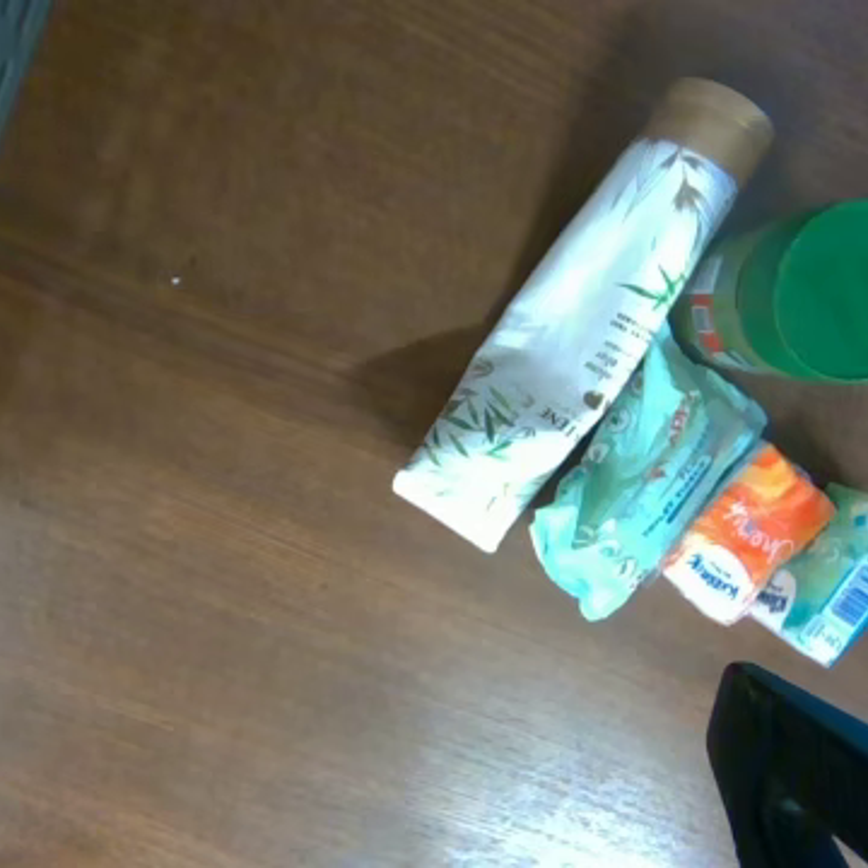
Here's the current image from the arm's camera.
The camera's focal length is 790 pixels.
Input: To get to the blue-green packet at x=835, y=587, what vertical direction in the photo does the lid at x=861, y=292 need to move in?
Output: down
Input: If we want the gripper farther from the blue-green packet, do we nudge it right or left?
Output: left
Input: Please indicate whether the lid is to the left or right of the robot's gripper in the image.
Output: right
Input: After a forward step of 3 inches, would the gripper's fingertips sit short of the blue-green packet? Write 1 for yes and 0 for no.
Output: 1
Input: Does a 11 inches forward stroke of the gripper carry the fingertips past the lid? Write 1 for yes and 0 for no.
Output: 1
